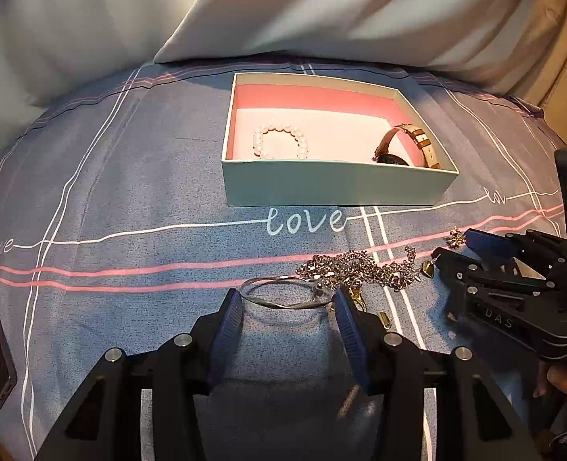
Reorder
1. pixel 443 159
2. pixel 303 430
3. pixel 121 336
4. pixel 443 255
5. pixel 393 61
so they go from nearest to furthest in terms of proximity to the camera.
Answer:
pixel 303 430 → pixel 121 336 → pixel 443 255 → pixel 443 159 → pixel 393 61

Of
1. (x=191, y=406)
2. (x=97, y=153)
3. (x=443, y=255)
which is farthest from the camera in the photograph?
(x=97, y=153)

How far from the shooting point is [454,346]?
0.446ft

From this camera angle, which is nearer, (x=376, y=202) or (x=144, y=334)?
(x=144, y=334)

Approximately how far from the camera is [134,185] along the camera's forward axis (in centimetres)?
19.8

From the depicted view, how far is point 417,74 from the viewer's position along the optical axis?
38.1cm

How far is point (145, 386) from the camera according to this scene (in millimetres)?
65

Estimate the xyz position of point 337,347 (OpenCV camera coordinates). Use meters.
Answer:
(0.033, 0.073, 0.139)

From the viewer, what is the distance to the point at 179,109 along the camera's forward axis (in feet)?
0.878

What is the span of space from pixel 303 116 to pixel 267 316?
0.224m

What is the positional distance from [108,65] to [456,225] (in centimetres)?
61.7

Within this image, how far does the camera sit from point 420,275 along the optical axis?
0.173m

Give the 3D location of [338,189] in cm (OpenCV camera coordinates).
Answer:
(4.2, -3.2, 18.5)

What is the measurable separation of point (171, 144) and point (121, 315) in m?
0.175

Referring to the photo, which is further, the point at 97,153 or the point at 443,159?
the point at 97,153

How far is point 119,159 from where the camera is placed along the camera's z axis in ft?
0.721

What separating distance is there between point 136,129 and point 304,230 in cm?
24.2

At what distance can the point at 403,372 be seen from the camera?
0.197 ft

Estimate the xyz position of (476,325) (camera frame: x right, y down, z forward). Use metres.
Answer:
(0.155, 0.077, 0.144)

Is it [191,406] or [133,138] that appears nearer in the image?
[191,406]

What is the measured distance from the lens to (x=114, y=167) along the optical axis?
0.697ft

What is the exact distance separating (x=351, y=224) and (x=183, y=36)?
0.341m

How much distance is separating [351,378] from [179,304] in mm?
117
